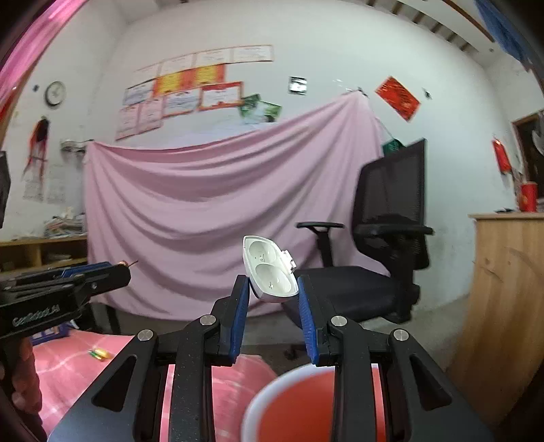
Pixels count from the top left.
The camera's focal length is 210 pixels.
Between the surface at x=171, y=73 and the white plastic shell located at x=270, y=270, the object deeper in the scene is the surface at x=171, y=73.
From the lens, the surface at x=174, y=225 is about 1.017 m away.
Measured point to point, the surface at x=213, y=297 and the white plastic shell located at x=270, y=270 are 0.995 m apart.
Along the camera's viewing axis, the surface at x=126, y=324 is 1.082 m out.
